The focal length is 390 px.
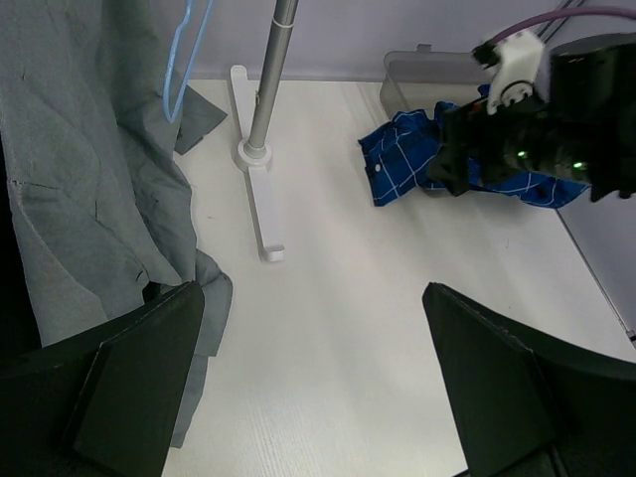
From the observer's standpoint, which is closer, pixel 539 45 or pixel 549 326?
pixel 539 45

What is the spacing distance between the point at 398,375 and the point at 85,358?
52.2 cm

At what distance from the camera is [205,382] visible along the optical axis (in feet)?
1.54

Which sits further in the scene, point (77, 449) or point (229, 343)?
point (229, 343)

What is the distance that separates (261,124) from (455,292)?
47.4 centimetres

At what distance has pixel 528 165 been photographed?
14.68 inches

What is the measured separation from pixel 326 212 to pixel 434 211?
0.21m

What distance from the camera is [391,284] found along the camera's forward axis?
60.6 cm

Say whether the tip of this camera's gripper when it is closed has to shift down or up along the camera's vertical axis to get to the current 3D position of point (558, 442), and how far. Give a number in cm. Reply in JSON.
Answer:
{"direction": "down", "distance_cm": 1.7}

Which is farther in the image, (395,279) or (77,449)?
(395,279)

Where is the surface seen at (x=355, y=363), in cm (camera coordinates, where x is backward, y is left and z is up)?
(-53.4, -4.9, -16.7)

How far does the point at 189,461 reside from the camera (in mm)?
428

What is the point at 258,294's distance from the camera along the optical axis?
537 mm

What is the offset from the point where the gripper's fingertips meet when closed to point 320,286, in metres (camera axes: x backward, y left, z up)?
(-0.421, -0.003, -0.046)

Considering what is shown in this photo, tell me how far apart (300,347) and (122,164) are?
310 millimetres

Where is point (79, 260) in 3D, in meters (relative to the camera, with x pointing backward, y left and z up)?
(-0.263, 0.164, -0.013)

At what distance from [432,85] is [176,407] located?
87.4 cm

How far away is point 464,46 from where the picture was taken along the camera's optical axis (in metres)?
0.82

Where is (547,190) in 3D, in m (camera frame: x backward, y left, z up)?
(-0.631, -0.374, 0.085)

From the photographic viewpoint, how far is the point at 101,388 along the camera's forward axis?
0.08 metres

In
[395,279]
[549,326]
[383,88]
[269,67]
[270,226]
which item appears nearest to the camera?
[269,67]

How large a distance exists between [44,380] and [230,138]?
616mm

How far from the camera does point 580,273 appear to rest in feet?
2.46

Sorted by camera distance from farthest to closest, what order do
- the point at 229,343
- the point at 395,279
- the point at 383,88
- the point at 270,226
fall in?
the point at 383,88 > the point at 395,279 > the point at 270,226 > the point at 229,343

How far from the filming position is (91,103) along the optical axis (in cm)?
30.0

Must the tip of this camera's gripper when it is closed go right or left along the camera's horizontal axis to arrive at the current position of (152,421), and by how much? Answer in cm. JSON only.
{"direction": "left", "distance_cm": 4.3}

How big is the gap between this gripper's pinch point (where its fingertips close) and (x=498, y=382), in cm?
7.4
